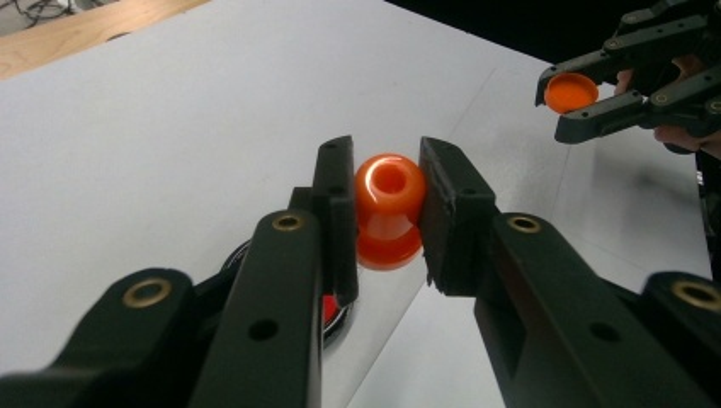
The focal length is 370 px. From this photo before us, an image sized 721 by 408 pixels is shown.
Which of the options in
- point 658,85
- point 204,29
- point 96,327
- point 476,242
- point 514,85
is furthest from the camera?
point 514,85

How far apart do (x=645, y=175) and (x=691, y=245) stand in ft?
0.229

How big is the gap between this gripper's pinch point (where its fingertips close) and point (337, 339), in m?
0.105

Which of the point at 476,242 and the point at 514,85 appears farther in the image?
the point at 514,85

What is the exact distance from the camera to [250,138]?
0.264 m

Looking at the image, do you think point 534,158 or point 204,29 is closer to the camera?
point 534,158

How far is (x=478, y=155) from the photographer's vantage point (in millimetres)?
291

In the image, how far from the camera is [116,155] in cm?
23.5

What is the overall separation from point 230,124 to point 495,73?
271mm

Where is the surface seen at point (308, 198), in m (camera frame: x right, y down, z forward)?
(-0.012, -0.001, 0.084)

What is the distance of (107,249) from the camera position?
0.195m

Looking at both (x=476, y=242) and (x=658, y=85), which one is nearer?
(x=476, y=242)

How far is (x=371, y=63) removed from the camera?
356 millimetres

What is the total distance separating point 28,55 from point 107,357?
1.297 feet

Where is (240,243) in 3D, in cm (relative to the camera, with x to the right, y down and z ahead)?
(-6.8, 2.2, 20.9)

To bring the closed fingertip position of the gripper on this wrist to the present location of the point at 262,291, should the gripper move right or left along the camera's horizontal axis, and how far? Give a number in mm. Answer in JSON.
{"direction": "left", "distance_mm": 19}

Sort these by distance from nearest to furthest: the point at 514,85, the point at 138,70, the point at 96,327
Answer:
the point at 96,327 < the point at 138,70 < the point at 514,85

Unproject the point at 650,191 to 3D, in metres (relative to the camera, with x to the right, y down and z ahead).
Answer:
(0.233, -0.010, 0.295)

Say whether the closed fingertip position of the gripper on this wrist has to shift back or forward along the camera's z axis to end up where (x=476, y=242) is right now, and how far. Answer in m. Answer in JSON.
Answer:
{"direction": "back", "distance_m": 0.032}

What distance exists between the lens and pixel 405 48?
386 mm

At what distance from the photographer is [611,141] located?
33.1 cm

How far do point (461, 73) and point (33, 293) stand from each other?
0.367 meters

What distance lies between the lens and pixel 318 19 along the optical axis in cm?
39.9

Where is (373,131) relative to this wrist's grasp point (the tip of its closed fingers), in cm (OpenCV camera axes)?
(0.5, -5.2, 18.3)

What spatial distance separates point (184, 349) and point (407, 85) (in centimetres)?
32.3

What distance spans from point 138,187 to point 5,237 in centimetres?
6.5

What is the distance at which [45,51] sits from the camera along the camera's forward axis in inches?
12.52
